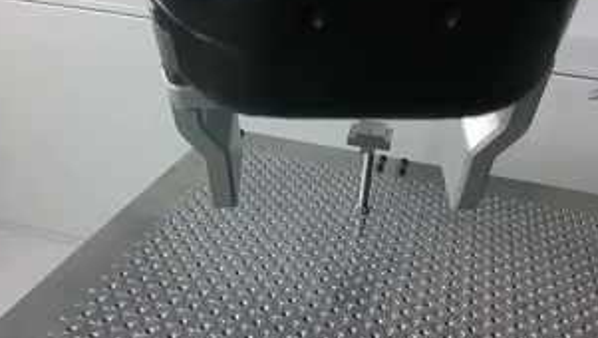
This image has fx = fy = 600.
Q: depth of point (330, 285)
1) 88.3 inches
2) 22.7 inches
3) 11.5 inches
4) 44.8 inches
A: 2
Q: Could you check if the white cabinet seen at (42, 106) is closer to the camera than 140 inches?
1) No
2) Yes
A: 2
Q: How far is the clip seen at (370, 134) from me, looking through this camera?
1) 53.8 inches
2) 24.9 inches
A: 2
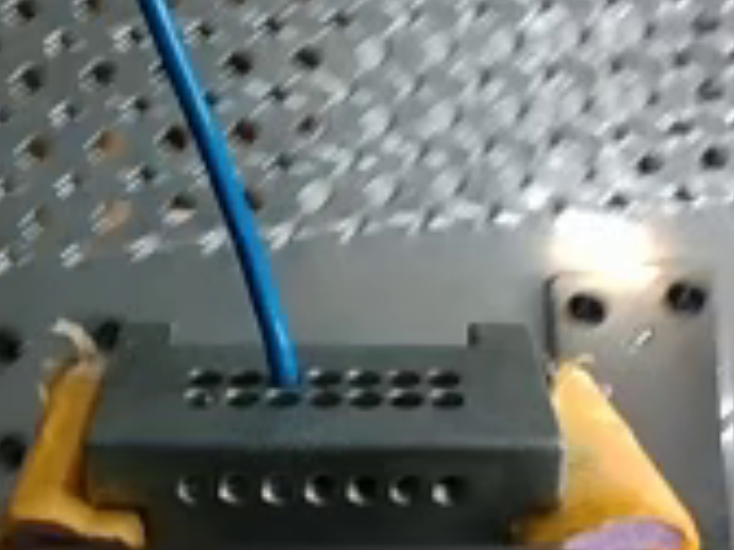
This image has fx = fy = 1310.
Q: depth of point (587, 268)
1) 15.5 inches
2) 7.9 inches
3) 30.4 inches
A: 1
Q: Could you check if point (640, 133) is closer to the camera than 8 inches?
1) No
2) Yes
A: 1
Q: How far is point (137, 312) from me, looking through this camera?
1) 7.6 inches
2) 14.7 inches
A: 2
